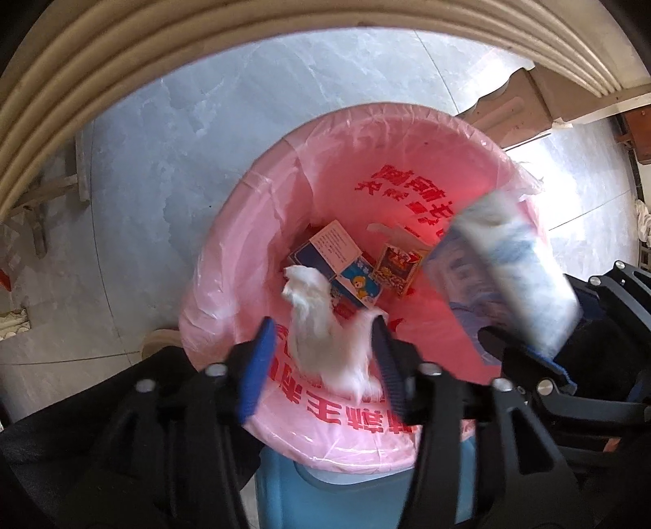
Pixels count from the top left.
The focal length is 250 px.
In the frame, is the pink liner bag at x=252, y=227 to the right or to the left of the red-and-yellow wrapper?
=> left
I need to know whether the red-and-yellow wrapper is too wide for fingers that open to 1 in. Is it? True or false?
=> true
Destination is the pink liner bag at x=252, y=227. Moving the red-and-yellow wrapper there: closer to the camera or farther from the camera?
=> closer
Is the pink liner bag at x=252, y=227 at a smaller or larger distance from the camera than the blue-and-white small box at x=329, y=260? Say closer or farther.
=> closer
